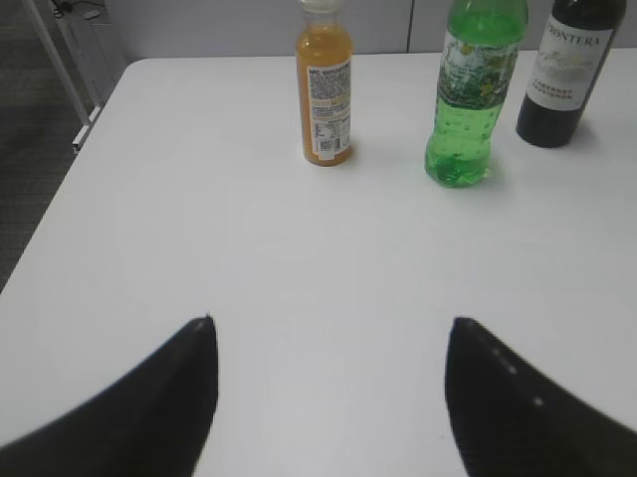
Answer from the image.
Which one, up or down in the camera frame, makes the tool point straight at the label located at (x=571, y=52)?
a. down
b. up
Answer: b. up
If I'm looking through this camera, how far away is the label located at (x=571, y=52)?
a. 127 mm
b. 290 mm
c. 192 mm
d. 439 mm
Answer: d. 439 mm
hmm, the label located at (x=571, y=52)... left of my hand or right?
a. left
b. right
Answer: b. right
